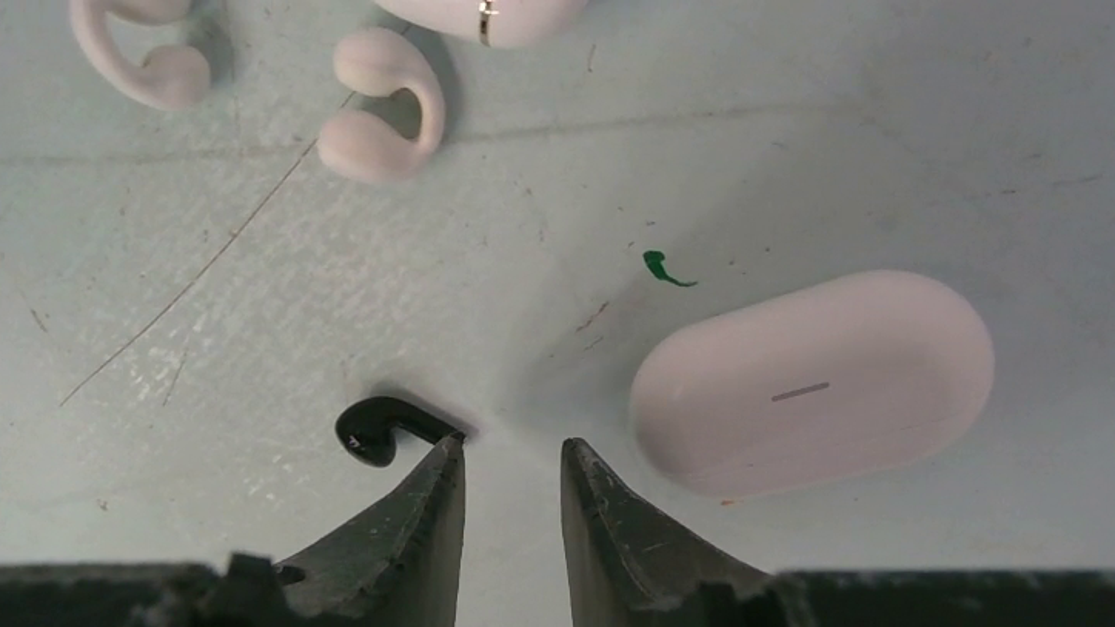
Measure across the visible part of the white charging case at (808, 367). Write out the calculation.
True size ~ 3.6 cm
Opposite edges: (793, 293), (832, 477)
Apparent size = sqrt((832 - 793)**2 + (477 - 293)**2) = 188 px
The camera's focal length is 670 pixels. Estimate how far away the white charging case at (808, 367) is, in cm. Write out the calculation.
Distance = focal length * true size / apparent size = 670 * 3.6 / 188 = 12.8 cm
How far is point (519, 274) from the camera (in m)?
0.144
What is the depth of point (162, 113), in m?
0.140
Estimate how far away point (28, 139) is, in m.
0.148
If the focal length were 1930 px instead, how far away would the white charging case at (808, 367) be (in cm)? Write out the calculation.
Distance = focal length * true size / apparent size = 1930 * 3.6 / 188 = 37.0 cm
